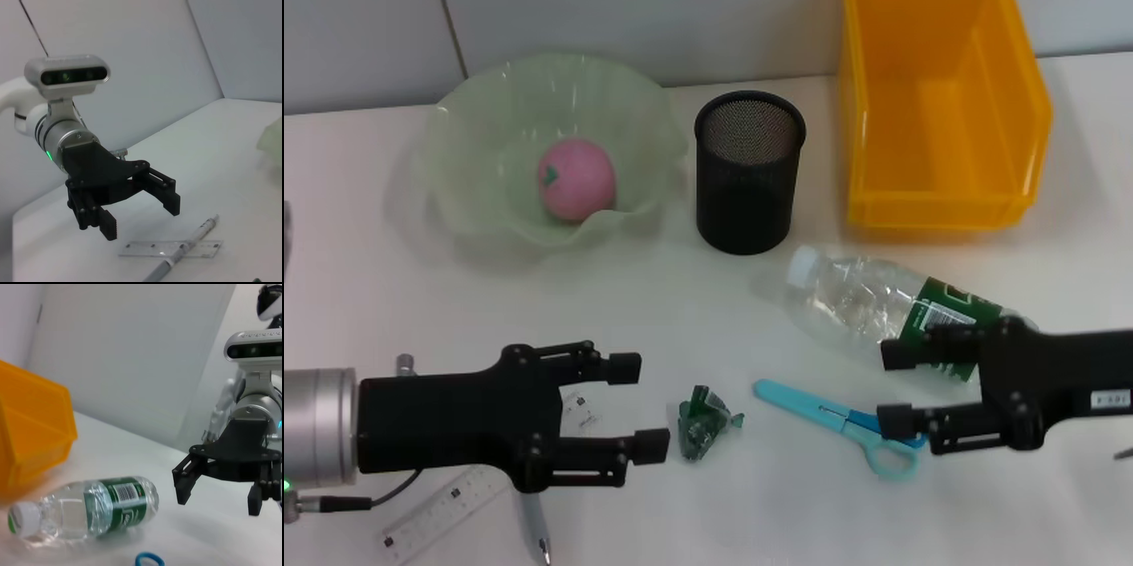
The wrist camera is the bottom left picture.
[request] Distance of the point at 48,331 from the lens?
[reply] 82.9 cm.
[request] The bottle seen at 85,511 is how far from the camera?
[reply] 36.2 cm.
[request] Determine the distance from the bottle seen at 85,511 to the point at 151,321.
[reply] 53.2 cm.
